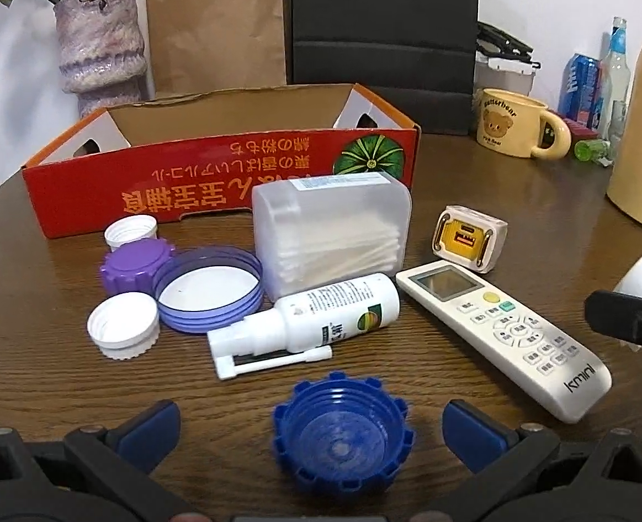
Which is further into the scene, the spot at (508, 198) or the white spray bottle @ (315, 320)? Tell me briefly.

The spot at (508, 198), by depth.

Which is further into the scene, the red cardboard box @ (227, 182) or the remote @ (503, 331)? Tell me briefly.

The red cardboard box, by depth.

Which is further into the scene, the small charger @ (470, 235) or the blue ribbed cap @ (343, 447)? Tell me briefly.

The small charger, by depth.

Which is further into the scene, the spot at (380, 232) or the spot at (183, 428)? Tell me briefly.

The spot at (380, 232), by depth.

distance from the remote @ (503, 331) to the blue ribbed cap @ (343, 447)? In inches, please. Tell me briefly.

4.0 in

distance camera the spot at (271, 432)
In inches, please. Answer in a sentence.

I'd say 6.5 in.

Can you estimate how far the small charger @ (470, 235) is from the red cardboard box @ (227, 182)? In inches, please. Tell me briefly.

7.3 in

